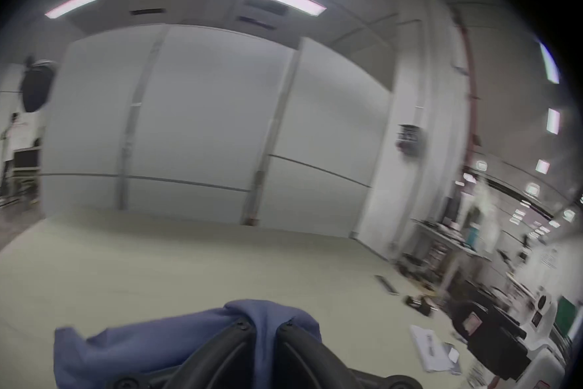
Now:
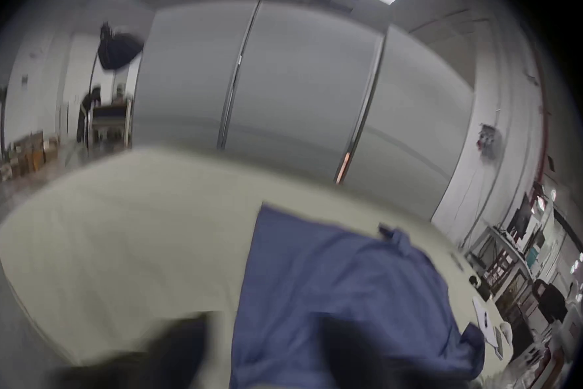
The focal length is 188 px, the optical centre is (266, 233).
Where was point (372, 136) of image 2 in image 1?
[283, 161]
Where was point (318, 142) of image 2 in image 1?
[223, 180]
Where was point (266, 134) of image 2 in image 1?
[167, 181]
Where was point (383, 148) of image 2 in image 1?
[295, 173]
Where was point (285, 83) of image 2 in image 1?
[182, 121]
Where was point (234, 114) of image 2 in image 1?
[133, 163]
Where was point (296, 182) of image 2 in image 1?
[187, 249]
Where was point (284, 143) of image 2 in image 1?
[187, 188]
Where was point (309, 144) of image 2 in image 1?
[214, 184]
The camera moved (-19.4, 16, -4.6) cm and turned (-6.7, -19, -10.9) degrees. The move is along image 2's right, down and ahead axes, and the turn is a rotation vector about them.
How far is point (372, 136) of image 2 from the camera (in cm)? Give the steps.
Match in image 1: (283, 161)
Lens distortion: too large to triangulate
Estimated depth: about 121.3 cm
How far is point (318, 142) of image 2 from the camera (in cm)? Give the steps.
Match in image 1: (223, 180)
Lens distortion: too large to triangulate
Estimated depth: about 131.7 cm
